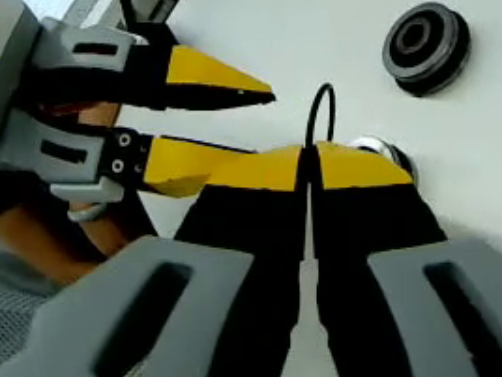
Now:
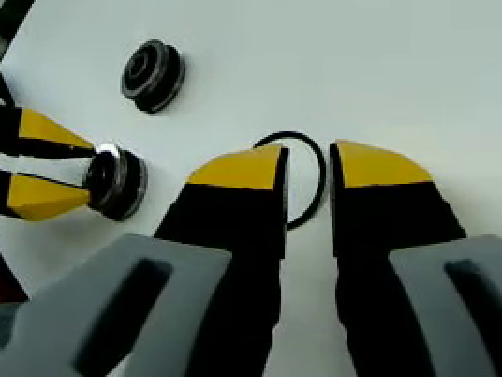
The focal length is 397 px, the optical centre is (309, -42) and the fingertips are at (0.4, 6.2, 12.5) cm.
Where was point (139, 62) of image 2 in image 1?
[416, 32]
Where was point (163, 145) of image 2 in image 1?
[427, 134]
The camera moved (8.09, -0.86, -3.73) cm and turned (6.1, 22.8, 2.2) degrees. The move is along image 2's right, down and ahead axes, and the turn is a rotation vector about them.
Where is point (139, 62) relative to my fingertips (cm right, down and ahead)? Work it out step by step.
In image 1: (416, 32)
Lens distortion: too large to triangulate
Depth ≈ 22.3 cm
Right of the camera ≈ -10.5 cm
Down from the camera ≈ 6.4 cm
Offset = (right, down, depth) - fingertips = (-10.5, 6.4, 22.3) - (0.4, 6.2, 12.5) = (-10.9, 0.2, 9.8) cm
Between the fingers? no
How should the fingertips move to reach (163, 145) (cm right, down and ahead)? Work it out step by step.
In image 1: (427, 134)
Lens distortion: too large to triangulate
Depth ≈ 19.1 cm
Right of the camera ≈ -8.0 cm
Down from the camera ≈ 10.3 cm
Offset = (right, down, depth) - fingertips = (-8.0, 10.3, 19.1) - (0.4, 6.2, 12.5) = (-8.4, 4.1, 6.6) cm
Between the fingers? no
